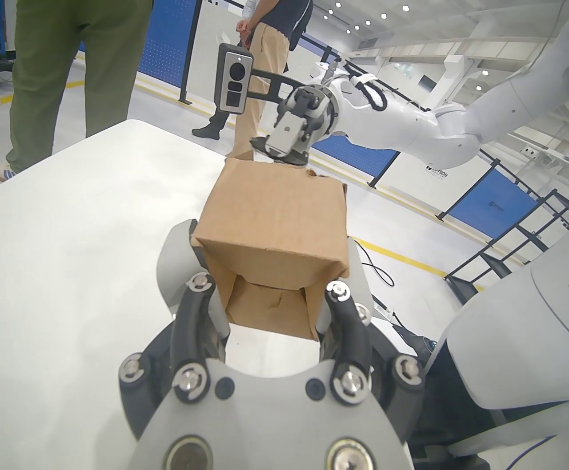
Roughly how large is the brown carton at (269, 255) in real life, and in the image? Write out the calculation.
Physical size ≈ 10.8 cm
Endpoints: (255, 328), (288, 165)
Size in pixels = sqrt((288 - 255)^2 + (328 - 165)^2) = 166 px
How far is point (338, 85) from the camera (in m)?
0.275
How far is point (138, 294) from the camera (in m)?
0.242
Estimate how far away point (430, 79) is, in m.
4.140
